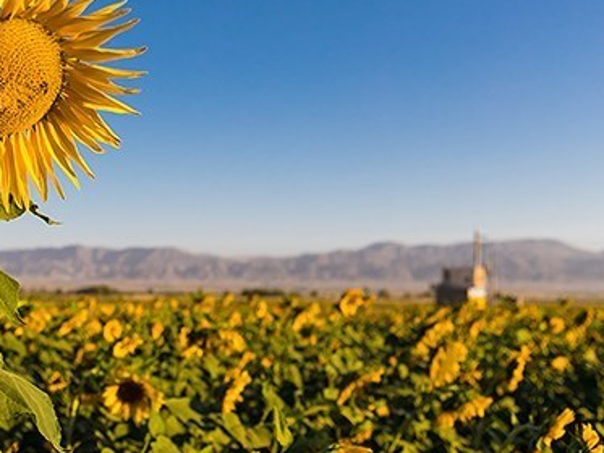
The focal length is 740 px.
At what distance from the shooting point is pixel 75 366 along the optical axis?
4.33 m

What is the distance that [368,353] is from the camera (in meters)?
5.73

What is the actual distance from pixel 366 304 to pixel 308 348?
602 mm

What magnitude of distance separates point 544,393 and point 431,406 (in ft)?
5.58

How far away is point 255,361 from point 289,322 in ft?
5.29

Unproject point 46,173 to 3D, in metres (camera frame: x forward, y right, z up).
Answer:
(1.57, -0.55, 0.11)

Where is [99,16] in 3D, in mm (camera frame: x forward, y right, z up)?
(1501, -410, 420)

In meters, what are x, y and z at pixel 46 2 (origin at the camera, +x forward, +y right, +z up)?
(1.40, -0.48, 0.42)

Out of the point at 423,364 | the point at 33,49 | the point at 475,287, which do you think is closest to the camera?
the point at 33,49

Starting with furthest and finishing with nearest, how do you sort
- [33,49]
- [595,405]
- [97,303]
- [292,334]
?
[97,303] → [292,334] → [595,405] → [33,49]

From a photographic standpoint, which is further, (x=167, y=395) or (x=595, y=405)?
(x=595, y=405)

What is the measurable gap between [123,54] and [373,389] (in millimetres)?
2851

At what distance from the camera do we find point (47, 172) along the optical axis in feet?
5.16

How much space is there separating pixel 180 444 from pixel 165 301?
7.14 metres

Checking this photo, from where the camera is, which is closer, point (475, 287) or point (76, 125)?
point (76, 125)

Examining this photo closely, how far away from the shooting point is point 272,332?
21.2 ft

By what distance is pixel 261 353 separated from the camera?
5459 mm

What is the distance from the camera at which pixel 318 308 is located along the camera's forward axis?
7702 mm

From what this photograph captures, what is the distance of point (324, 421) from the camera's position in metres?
3.77

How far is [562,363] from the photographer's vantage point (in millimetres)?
5252

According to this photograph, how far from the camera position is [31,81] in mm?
1445

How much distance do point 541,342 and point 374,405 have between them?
10.4 feet

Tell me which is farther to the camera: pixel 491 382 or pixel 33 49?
pixel 491 382
